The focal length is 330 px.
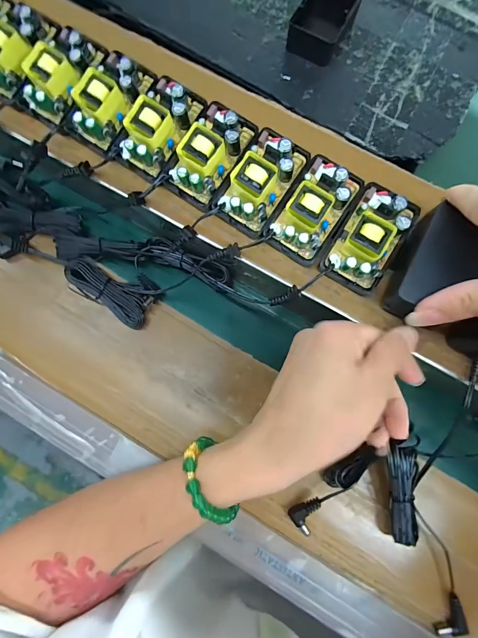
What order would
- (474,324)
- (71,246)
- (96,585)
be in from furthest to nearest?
1. (71,246)
2. (474,324)
3. (96,585)

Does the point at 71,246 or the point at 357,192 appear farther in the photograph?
the point at 71,246

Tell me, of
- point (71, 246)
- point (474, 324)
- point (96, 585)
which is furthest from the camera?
point (71, 246)

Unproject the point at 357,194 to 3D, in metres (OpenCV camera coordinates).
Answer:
(0.084, -0.089, 0.232)

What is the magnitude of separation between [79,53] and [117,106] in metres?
0.04

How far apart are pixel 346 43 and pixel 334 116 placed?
79mm

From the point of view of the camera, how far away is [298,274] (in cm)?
23.9

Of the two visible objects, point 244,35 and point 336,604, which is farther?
point 244,35

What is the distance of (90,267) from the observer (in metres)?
0.27

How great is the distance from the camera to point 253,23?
0.30 m

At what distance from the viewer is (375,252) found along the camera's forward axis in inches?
8.55

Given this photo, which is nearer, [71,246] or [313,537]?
[313,537]

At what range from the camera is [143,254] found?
0.27 metres

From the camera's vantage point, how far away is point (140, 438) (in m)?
0.26

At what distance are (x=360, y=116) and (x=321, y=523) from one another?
0.34 m

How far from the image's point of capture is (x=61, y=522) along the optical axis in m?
0.20

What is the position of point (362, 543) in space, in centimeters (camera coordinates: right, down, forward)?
(9.8, 17.8, 25.9)

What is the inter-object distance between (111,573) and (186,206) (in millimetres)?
247

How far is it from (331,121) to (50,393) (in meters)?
0.32

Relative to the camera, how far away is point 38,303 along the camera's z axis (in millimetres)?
654

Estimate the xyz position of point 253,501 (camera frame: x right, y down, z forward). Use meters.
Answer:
(0.011, 0.139, 0.248)

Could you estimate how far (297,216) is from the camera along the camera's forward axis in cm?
22.0

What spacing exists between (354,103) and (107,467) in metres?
0.36
